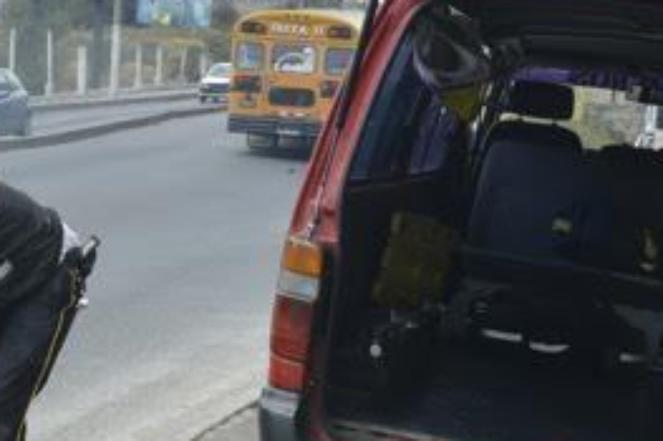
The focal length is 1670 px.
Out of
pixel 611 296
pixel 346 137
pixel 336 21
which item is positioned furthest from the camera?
pixel 336 21

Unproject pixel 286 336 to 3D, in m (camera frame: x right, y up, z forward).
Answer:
(-0.14, -0.35, 4.99)

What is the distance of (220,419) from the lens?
7.88 meters

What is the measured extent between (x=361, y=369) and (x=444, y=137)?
171cm

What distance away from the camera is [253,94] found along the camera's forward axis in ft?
102

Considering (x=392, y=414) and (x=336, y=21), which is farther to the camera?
(x=336, y=21)

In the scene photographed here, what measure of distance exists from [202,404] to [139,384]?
2.43 ft

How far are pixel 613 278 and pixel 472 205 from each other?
27.0 inches

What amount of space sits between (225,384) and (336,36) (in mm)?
22522

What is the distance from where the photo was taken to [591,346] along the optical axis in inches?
272

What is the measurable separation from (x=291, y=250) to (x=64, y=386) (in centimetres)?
420

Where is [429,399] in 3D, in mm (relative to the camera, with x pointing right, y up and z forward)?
(355, -650, 6103)

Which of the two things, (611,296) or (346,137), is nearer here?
(346,137)

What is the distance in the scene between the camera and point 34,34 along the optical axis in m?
64.2

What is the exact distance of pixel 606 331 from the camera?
690 cm

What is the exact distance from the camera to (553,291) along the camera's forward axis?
23.4ft

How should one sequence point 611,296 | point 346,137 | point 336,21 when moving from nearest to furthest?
point 346,137
point 611,296
point 336,21

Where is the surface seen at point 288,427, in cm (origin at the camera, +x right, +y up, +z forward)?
(-13, -61, 496)

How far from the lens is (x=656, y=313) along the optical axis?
7.22 meters

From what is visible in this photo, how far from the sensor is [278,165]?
28943 mm

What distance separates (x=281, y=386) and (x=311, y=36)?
2644 cm

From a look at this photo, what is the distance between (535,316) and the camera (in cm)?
686

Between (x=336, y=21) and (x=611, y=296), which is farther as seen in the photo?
(x=336, y=21)
